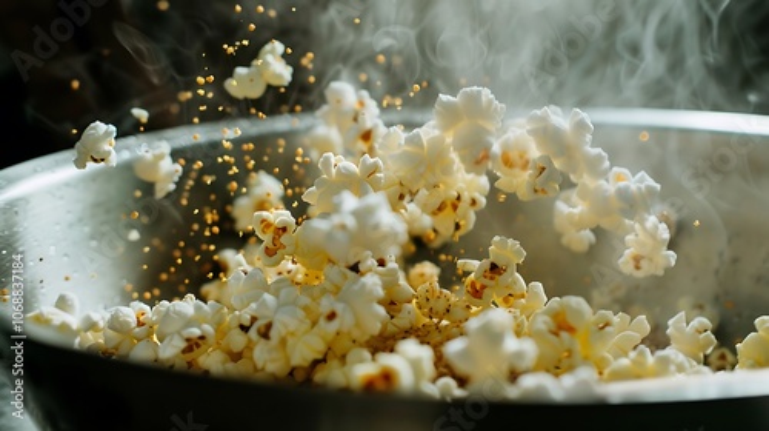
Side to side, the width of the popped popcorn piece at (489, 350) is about 24 millimeters.
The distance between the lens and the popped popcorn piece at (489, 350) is 351 millimeters.
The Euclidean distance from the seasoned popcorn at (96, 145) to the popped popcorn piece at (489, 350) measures 194 millimeters.
